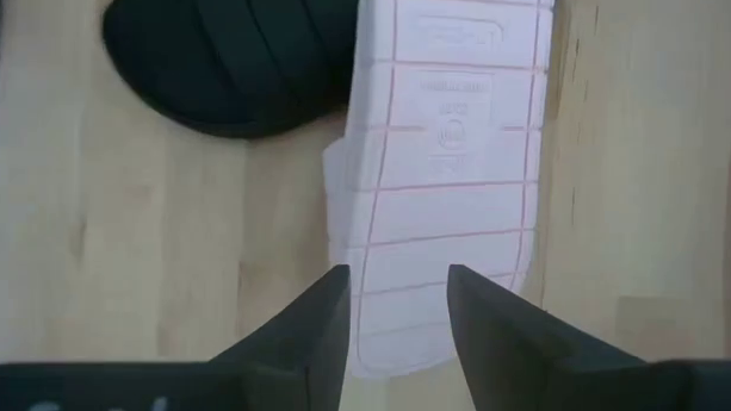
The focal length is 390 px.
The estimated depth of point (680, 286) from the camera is 23 centimeters.
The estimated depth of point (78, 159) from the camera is 23 centimeters.
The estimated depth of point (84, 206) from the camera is 23 centimeters.
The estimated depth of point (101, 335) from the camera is 23 centimeters.
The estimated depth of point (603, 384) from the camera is 5 centimeters.
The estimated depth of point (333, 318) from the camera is 7 centimeters.
